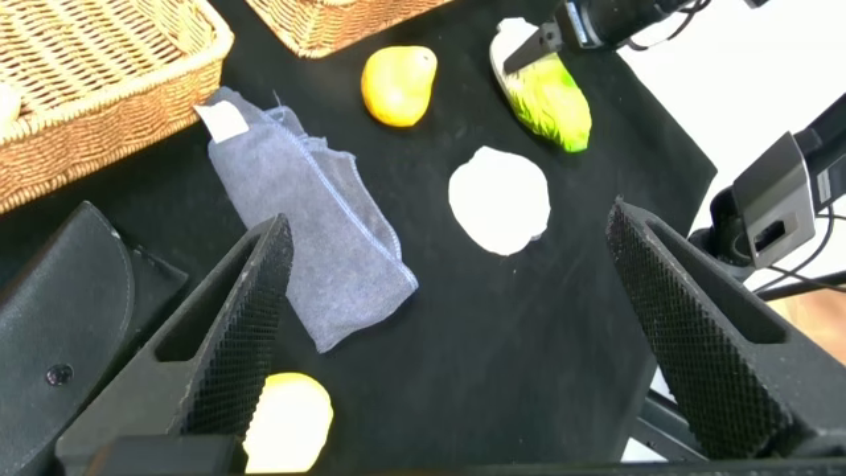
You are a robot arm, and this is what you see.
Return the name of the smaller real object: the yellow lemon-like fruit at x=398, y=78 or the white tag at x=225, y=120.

the white tag

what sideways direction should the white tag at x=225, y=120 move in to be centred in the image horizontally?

right

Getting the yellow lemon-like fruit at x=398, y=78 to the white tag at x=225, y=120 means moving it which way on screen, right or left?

left

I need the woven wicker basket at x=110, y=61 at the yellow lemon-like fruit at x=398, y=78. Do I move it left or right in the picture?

right

